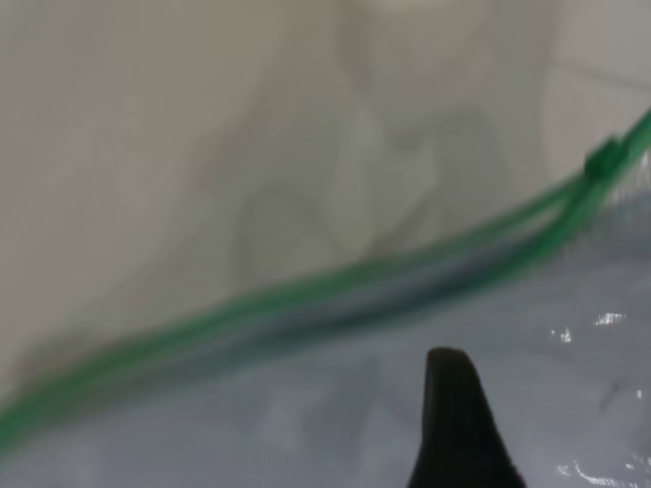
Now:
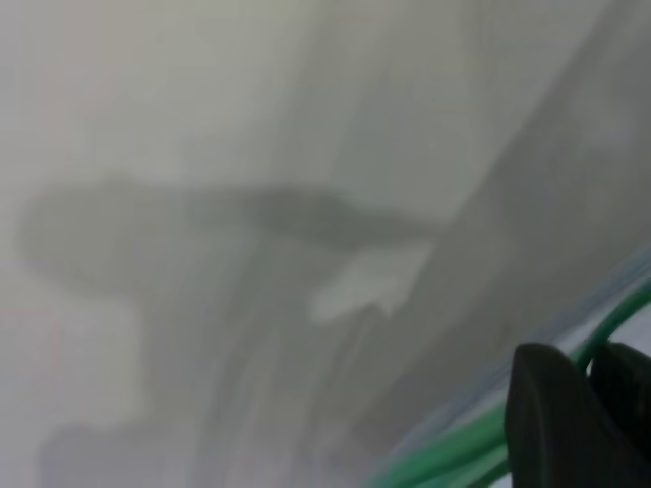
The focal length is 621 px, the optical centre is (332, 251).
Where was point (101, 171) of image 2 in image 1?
out of view
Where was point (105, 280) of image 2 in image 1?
out of view
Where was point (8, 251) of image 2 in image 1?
out of view
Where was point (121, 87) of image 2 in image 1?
out of view
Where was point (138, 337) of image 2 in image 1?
out of view
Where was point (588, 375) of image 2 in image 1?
on the gripper
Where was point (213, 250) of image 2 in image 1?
out of view
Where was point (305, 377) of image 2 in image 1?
out of view
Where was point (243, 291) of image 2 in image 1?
out of view
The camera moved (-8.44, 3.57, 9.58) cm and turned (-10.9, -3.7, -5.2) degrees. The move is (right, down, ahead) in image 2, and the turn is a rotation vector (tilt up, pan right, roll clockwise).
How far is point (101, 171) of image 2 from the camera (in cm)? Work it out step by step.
Same point in image 1: out of view, so can't triangulate
Depth by eye ≈ 17.1 cm
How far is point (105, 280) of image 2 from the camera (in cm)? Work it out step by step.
Same point in image 1: out of view, so can't triangulate
Depth by eye ≈ 17.4 cm
